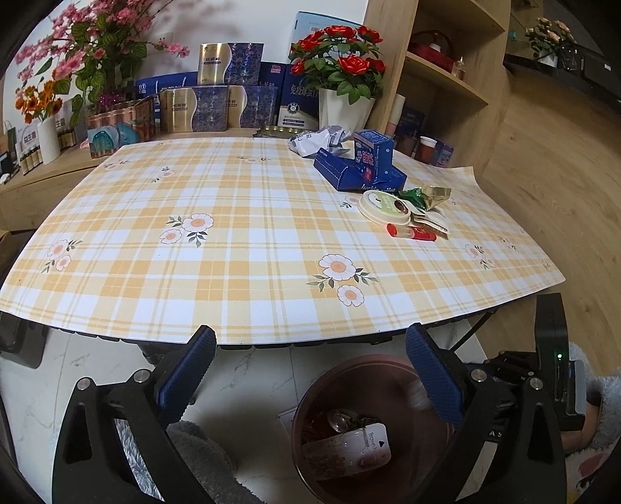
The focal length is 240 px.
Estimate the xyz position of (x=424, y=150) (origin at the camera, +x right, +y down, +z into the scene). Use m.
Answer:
(0.425, -0.395, 0.741)

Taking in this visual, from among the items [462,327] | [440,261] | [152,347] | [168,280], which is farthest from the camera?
[462,327]

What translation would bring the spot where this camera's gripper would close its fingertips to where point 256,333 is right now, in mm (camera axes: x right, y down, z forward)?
(-41, 25, 48)

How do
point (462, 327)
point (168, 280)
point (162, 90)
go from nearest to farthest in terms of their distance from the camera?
1. point (168, 280)
2. point (162, 90)
3. point (462, 327)

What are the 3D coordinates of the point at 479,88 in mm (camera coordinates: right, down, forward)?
(666, -662, 570)

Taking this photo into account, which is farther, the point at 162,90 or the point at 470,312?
the point at 162,90

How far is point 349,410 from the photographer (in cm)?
43.5

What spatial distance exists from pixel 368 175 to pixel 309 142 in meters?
0.154

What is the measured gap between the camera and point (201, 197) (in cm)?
30.8

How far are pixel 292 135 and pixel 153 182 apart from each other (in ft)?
1.806

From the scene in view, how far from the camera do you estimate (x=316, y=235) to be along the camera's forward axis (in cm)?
28.6

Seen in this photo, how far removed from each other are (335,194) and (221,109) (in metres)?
0.573

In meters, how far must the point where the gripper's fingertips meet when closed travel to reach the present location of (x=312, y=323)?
0.068

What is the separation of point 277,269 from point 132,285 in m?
0.147

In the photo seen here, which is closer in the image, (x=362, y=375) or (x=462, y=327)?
(x=362, y=375)

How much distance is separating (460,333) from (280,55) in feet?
4.330

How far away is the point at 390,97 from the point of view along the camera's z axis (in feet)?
1.830

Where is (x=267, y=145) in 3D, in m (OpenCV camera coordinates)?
(-0.100, -0.269, 0.522)

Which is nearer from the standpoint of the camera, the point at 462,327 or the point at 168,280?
the point at 168,280

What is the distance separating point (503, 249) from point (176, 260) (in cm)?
57.7

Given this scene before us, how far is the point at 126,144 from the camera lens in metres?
0.494

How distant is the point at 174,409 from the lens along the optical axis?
0.061 m

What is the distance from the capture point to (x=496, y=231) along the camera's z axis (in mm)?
445

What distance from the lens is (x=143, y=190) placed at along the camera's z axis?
30.1 cm

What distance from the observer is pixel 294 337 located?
7.18 inches

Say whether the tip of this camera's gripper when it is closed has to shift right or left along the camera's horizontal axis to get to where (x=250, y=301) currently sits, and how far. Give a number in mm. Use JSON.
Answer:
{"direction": "left", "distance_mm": 50}

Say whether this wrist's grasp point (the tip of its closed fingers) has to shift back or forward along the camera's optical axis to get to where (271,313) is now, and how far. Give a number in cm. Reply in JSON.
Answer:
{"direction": "forward", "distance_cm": 6.5}
